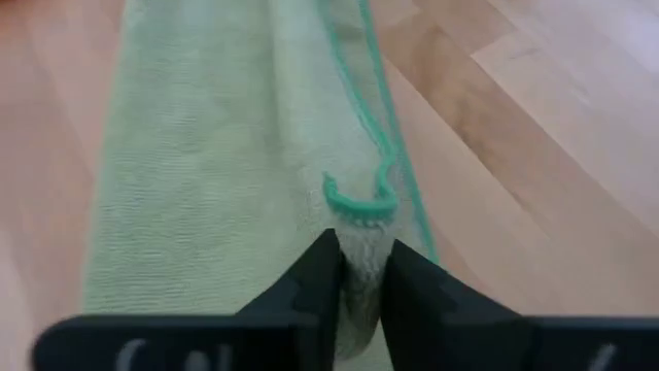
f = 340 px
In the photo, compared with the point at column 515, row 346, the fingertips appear higher.
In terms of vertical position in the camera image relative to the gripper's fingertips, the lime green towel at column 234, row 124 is further up.
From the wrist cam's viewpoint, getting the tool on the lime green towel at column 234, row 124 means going up.
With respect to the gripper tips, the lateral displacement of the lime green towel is 63 millimeters to the left.
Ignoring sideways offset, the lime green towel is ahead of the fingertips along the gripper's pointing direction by 90 millimeters.
